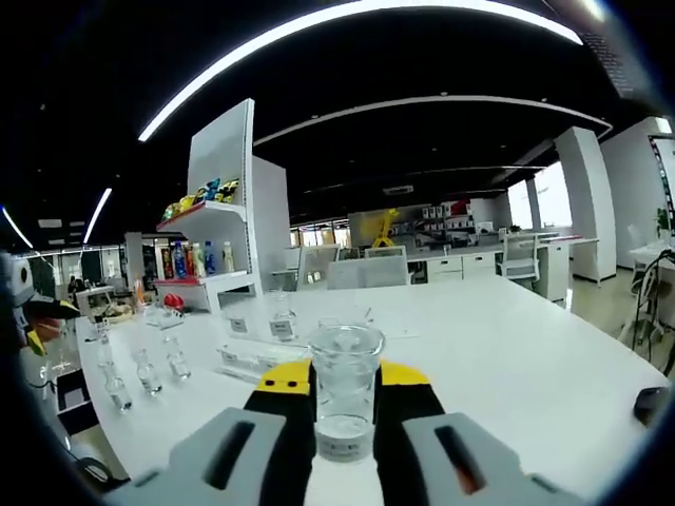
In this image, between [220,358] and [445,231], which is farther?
[445,231]

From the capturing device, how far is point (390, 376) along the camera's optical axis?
88 millimetres

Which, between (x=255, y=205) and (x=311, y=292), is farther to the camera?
(x=255, y=205)

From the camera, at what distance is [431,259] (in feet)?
7.55

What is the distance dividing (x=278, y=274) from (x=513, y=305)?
2785 millimetres

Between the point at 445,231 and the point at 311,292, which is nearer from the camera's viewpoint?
the point at 311,292

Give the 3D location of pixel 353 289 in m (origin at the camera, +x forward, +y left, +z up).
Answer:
(1.195, -0.039, -0.190)

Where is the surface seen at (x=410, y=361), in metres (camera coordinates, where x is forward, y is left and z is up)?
(0.397, -0.128, -0.214)

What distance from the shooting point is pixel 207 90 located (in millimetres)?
1608

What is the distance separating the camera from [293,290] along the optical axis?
2817mm

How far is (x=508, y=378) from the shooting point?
0.819ft

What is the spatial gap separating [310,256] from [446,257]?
148.9cm

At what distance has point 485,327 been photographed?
46.5 cm

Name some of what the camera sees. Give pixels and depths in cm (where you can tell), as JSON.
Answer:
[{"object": "clear glass reagent bottle", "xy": [345, 390]}, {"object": "smooth white table", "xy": [506, 357], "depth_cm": 30.8}]

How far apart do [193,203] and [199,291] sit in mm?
474

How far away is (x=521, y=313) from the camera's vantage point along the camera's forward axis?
1.549 feet

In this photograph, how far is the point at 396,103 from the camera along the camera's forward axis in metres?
2.29

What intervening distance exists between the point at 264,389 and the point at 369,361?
1.85 inches
